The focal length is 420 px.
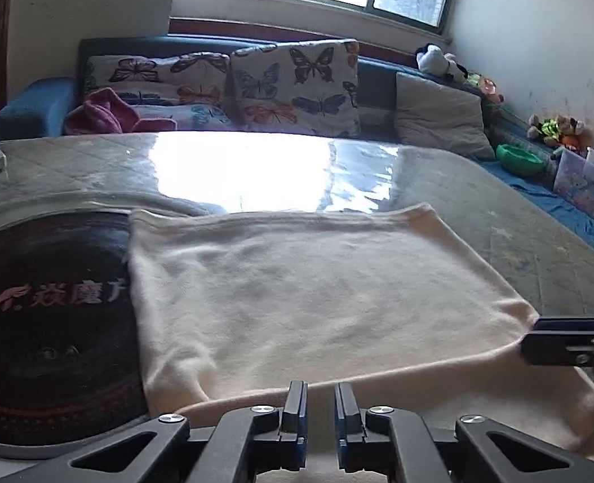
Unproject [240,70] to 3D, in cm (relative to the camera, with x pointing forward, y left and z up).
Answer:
(172.4, 25.2, 75.5)

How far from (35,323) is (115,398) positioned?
0.079 metres

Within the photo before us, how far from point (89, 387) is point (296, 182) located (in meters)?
0.314

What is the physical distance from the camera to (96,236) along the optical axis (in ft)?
0.997

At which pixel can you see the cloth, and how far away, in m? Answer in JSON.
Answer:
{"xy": [317, 288], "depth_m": 0.280}

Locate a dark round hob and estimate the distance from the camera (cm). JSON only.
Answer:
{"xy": [24, 322], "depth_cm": 21.2}

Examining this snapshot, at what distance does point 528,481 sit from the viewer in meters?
0.057

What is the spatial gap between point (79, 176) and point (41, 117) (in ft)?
2.858

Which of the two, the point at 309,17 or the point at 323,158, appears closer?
the point at 323,158

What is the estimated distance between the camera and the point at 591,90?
1.829 metres

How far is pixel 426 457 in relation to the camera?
3.02 inches

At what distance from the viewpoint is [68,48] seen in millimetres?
1555

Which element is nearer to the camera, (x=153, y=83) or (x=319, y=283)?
(x=319, y=283)

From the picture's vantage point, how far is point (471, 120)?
218.0cm

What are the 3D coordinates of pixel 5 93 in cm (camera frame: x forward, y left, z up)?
(152.0, 135.3, 73.0)

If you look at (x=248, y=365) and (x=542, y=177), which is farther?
(x=542, y=177)

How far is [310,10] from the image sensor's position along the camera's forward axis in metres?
2.457

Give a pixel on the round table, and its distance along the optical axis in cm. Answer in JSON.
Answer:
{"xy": [430, 176], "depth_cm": 56.8}

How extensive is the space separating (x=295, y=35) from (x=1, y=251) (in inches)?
91.70

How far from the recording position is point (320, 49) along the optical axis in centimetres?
180.6

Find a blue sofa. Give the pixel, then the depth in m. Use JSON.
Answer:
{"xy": [373, 85], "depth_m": 2.064}
